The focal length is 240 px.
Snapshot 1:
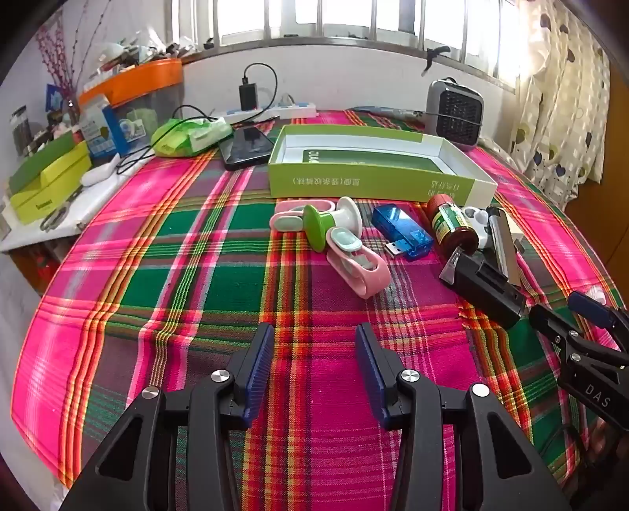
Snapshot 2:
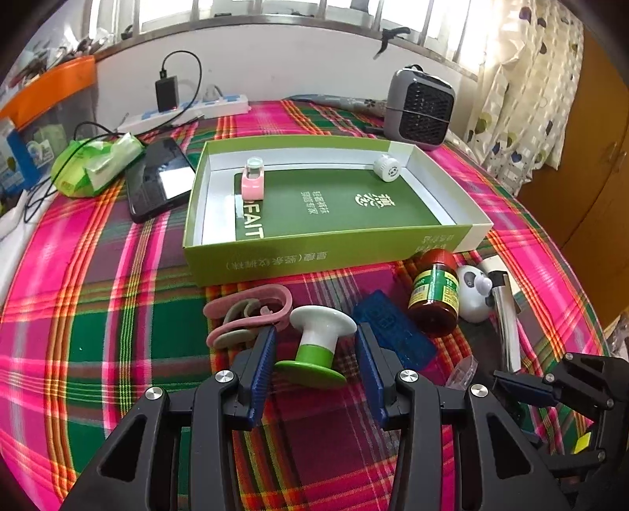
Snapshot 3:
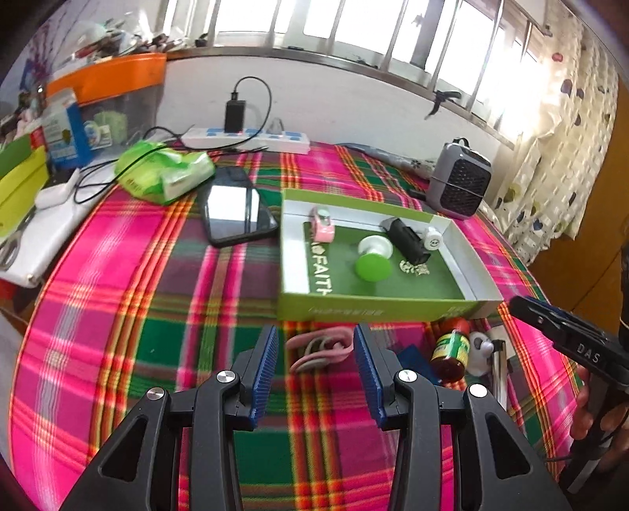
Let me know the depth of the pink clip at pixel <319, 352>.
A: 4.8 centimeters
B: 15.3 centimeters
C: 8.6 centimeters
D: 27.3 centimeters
B
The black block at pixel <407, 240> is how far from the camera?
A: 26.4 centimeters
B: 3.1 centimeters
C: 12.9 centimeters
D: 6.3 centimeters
A
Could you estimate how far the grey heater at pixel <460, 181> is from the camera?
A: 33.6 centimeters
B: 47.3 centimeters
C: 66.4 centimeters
A
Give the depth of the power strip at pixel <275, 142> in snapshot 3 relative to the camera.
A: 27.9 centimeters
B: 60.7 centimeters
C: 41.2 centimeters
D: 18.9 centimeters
C
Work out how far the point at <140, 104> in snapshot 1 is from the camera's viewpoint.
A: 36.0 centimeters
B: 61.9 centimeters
A
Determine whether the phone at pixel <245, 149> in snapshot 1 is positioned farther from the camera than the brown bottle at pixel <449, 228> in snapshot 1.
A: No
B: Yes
B
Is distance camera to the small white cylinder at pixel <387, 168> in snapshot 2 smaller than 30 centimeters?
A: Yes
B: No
A
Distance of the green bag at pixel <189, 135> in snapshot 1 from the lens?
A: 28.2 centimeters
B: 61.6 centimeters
A
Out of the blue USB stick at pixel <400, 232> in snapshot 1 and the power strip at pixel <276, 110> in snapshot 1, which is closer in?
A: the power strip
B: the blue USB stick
B
